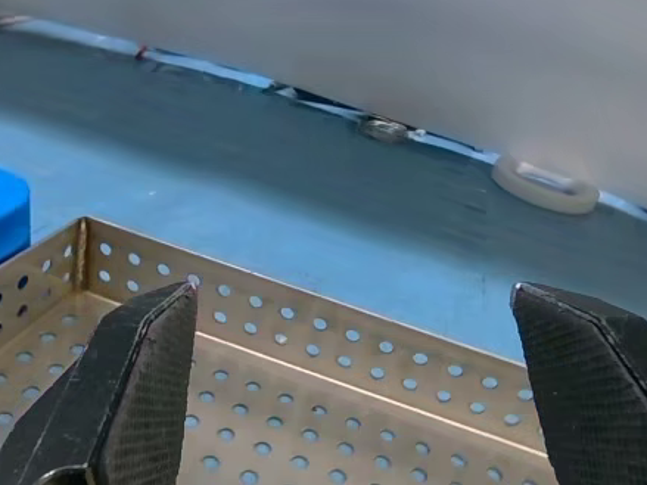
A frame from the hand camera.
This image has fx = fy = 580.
The image puts the spot at (385, 208) at a depth of 16.4 in.
The camera depth at the spot at (183, 341) is 3.7 in.
The distance between the lens and the spot at (388, 251) is 14.1 in.
Measured from the camera, the spot at (210, 465) is 7.8 in away.
The camera sees the spot at (360, 420) at a depth of 9.0 in.
Taking depth into account, the spot at (99, 204) and the spot at (388, 251) are 6.8 in apart.
Measured in 3D, the distance from the spot at (257, 167) to the spot at (385, 208) is 3.9 in.
The spot at (99, 204) appears at a camera distance of 12.7 in.
